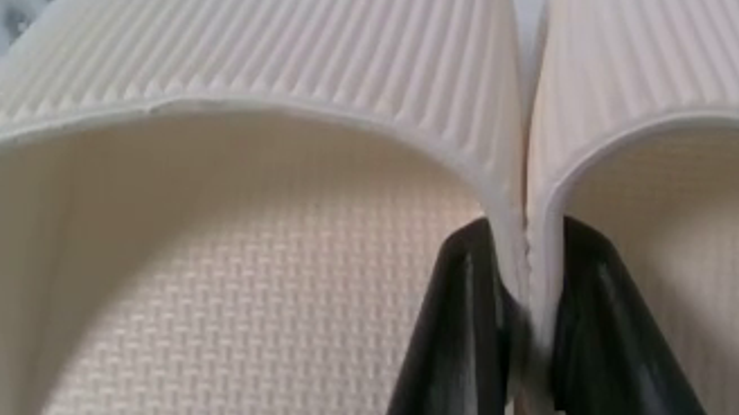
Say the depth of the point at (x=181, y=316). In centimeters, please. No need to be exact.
15 cm
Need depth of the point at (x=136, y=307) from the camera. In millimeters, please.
150 mm
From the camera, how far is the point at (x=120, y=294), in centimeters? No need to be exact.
15 cm
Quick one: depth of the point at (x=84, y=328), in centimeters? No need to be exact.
15 cm
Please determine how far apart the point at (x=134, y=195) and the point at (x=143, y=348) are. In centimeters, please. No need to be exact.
3 cm
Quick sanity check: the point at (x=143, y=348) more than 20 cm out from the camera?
no
